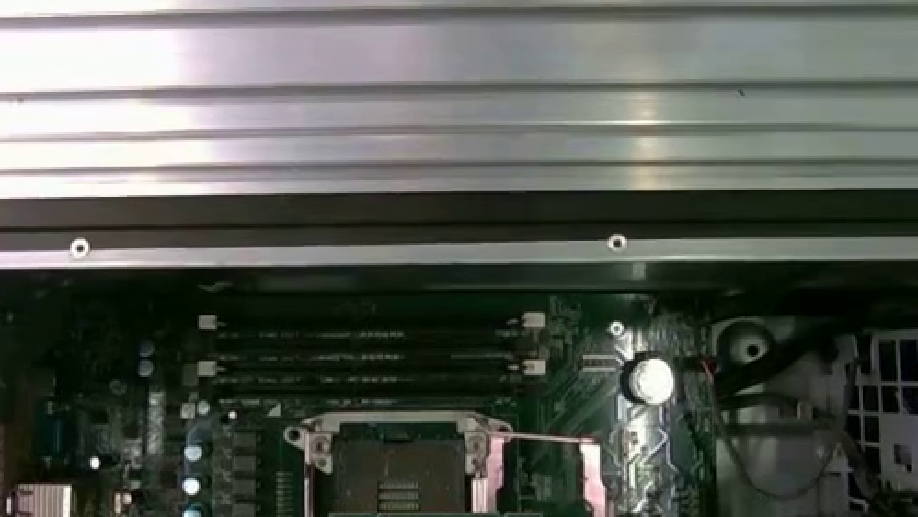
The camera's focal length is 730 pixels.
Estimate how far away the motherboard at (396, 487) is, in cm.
31.7
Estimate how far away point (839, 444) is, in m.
0.330
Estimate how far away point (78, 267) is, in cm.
18.8
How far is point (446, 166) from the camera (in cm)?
36.0
